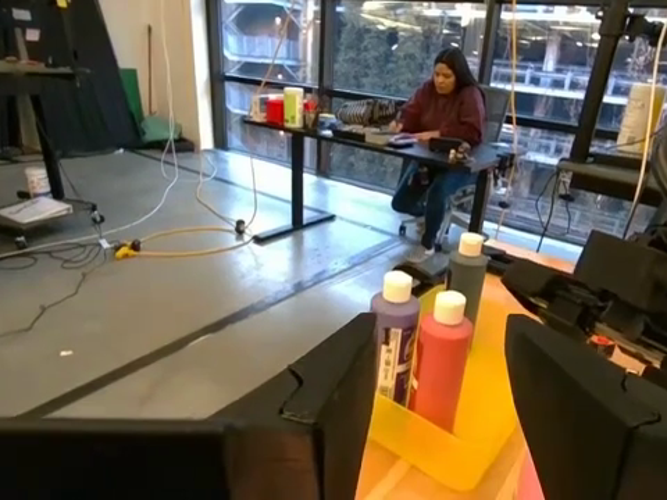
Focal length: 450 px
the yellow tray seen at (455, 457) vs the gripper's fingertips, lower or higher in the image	lower
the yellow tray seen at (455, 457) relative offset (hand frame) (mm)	right by 39, down by 249, forward by 215
